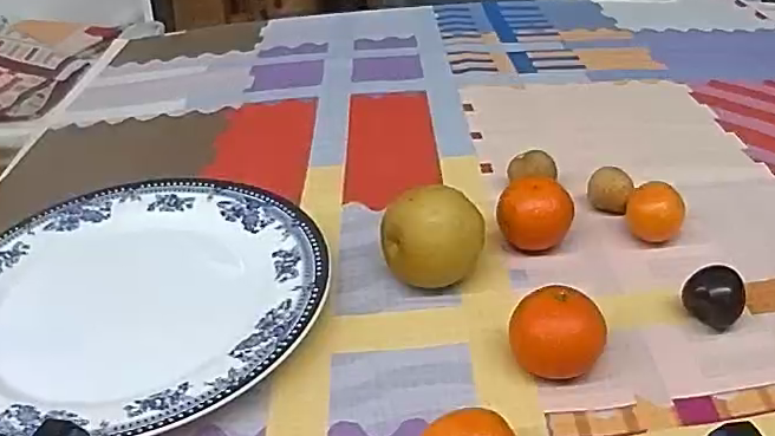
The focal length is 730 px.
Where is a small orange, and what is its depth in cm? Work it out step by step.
Pixel: (559, 332)
Edges: (531, 374), (581, 292)
Size in the image = √((581 - 531)² + (374 - 292)²) = 96 px
True size ≈ 3.8 cm
Depth = focal length · true size / size in the image = 730 · 3.8 / 96 = 28.9 cm
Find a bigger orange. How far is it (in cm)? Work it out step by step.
Pixel: (533, 209)
Edges: (535, 176), (535, 252)
Size in the image = 252 - 176 = 76 px
True size ≈ 3.8 cm
Depth = focal length · true size / size in the image = 730 · 3.8 / 76 = 36.5 cm
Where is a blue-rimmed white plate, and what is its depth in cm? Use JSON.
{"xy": [125, 311], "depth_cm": 34.0}
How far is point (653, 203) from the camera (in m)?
0.36
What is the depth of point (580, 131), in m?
0.49
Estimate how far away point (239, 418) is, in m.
0.28
